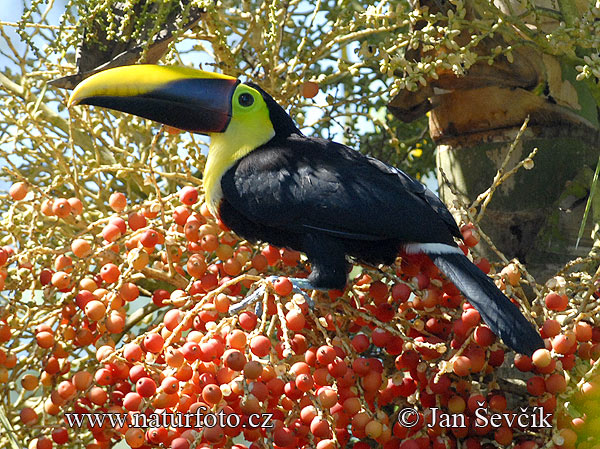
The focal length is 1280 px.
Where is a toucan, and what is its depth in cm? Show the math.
Location: (305, 185)
Edges: (101, 73), (541, 341)
Size in pixels = sqrt((541 - 101)^2 + (341 - 73)^2) = 515 px
Physical size: about 49.0 cm
Distance from the camera = focal length * physical size / size in pixels = 1280 * 49.0 / 515 = 121.8 cm
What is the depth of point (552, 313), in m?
1.079
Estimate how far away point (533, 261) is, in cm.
128.0
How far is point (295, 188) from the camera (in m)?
1.228
